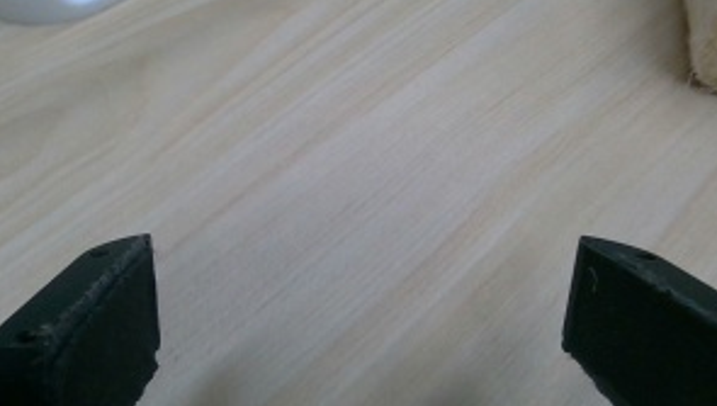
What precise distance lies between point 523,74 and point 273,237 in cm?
9.8

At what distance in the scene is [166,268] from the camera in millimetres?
130

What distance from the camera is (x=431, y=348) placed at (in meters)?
0.126

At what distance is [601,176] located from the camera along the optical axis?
157mm

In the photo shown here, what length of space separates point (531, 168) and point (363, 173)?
0.158 feet

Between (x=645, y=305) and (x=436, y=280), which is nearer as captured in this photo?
(x=645, y=305)

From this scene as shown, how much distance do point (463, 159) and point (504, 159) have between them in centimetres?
1.2

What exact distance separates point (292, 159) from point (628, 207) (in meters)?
0.094

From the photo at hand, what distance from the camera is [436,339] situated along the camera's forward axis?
0.417ft

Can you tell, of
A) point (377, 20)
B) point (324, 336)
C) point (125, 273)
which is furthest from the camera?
point (377, 20)

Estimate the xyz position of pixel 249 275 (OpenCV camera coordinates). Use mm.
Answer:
(-28, 18, 131)

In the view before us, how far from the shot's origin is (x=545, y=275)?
138mm

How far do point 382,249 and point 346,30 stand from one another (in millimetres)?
82

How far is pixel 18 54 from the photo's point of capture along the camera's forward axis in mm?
163

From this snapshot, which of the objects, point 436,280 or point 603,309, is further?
point 436,280

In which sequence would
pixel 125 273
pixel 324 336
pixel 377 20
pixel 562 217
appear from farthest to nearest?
pixel 377 20 > pixel 562 217 > pixel 324 336 > pixel 125 273

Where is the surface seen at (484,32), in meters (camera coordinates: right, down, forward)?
(0.042, -0.057, 0.185)

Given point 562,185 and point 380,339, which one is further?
point 562,185

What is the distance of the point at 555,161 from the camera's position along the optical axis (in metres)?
0.158

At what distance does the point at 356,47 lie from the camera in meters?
0.176

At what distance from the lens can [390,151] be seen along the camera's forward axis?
155mm

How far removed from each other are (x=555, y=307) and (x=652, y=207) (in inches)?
1.75

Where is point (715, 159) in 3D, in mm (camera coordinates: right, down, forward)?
(104, -13, 164)
